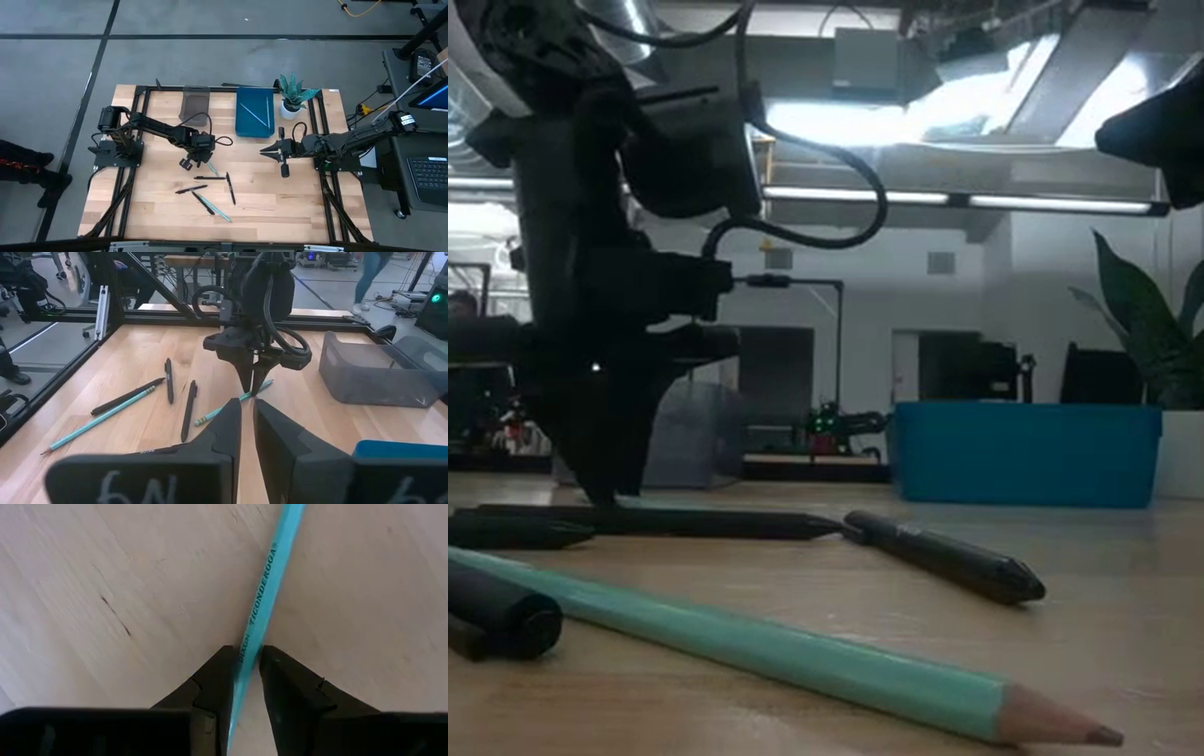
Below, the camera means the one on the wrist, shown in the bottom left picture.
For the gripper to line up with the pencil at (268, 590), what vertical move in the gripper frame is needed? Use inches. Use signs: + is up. 1.2
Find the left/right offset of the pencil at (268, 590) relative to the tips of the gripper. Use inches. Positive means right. 0.2
